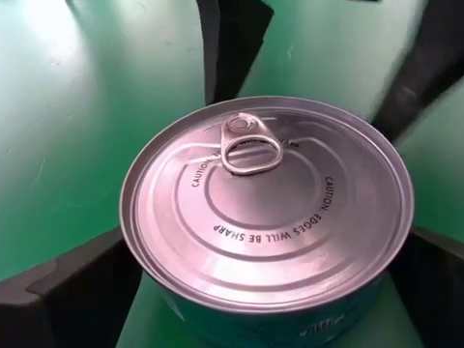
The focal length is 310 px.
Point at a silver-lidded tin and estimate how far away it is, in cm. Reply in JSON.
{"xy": [266, 226], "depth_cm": 8.2}
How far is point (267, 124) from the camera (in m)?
0.106
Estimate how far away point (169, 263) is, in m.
0.079
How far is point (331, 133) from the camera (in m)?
0.101
